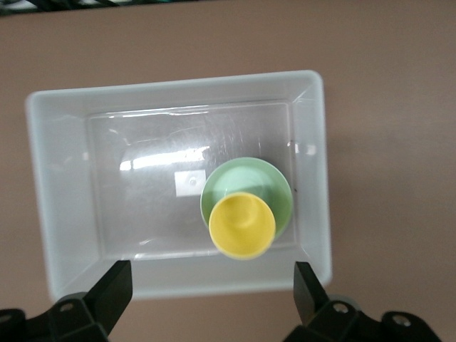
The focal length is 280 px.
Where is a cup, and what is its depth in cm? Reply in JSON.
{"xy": [241, 226], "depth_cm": 35.5}
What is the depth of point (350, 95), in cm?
39.4
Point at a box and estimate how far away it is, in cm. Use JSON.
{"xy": [61, 177], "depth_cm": 34.2}
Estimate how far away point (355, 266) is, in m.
0.413
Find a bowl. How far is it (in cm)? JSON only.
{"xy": [256, 177], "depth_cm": 37.6}
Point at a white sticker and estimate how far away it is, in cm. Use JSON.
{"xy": [189, 184], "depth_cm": 40.3}
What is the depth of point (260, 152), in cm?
40.4
